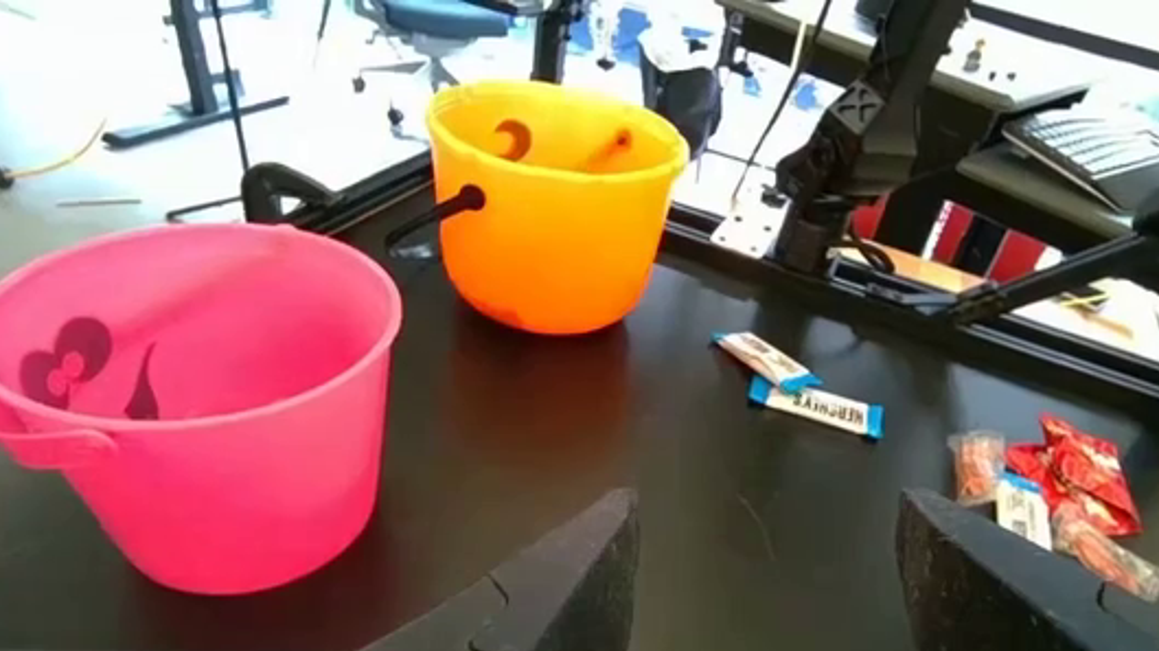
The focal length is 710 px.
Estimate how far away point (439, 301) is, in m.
0.52
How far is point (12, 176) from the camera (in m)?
2.04
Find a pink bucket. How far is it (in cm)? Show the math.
Pixel: (182, 395)
Opposite edges: (188, 226), (188, 592)
Span in the image = 592 − 226 = 366 px
Real span ≈ 16.6 cm
Distance from the camera = focal length × real span / span in the image = 710 × 16.6 / 366 = 32.2 cm
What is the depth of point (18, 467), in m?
0.34
